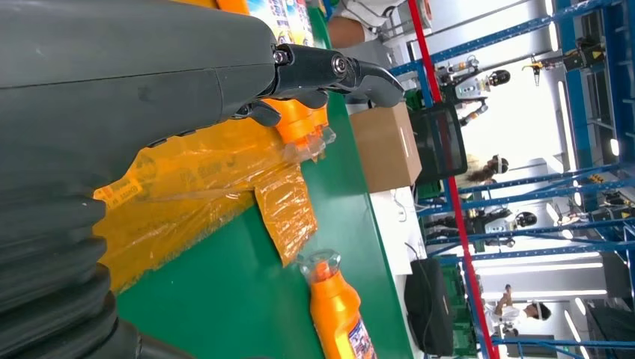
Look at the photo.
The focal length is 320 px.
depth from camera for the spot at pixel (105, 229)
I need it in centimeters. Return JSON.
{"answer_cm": 26.0}
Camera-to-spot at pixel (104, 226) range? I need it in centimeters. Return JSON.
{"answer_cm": 25.9}
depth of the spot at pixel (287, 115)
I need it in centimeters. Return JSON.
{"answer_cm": 48.1}
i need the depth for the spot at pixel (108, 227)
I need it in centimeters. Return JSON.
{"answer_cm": 26.3}
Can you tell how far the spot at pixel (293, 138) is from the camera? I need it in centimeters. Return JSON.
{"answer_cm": 50.3}
